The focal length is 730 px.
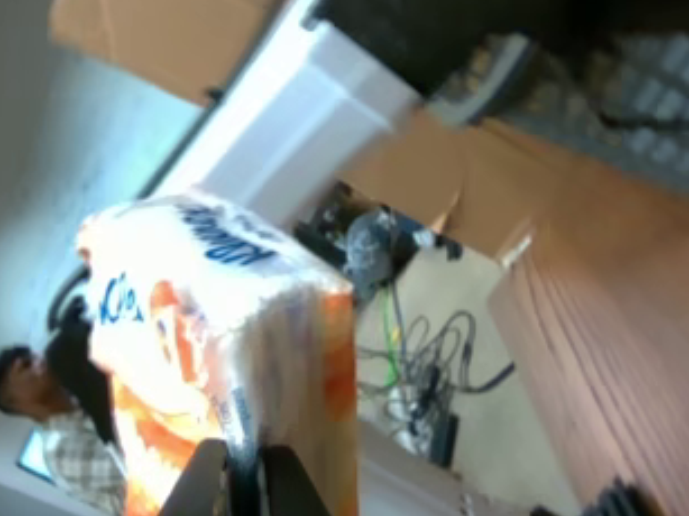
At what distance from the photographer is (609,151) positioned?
2.044 ft

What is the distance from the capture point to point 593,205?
88.5cm

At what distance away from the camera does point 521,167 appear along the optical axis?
0.94 m

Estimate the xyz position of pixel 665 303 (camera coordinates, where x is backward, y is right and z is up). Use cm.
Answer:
(-71.0, 29.1, -4.1)

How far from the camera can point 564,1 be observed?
24.8 centimetres

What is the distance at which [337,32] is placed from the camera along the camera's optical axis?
256 millimetres

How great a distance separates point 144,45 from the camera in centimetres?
88.0

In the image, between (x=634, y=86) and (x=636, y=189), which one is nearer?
(x=634, y=86)

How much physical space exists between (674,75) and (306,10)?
1.358 ft

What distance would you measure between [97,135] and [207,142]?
3.73 meters

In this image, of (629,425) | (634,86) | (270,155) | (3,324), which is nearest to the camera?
(270,155)

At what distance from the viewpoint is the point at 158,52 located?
882 mm

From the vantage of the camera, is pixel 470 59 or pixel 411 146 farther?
pixel 411 146

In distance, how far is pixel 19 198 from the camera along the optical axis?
3.86 m

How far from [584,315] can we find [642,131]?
0.26 metres

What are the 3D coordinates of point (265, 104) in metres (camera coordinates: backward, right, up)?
(-0.277, -0.031, 0.059)

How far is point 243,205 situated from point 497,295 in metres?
0.74

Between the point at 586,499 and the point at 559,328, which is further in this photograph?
the point at 559,328

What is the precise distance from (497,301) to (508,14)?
0.77m

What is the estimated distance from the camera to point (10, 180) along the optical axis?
383.4 centimetres

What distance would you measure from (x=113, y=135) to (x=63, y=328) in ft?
12.02

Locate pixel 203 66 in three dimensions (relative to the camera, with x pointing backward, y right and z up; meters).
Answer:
(-0.886, -0.178, 0.241)

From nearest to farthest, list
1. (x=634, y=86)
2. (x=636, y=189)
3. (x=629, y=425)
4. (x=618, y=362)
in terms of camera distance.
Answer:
(x=634, y=86) < (x=629, y=425) < (x=618, y=362) < (x=636, y=189)
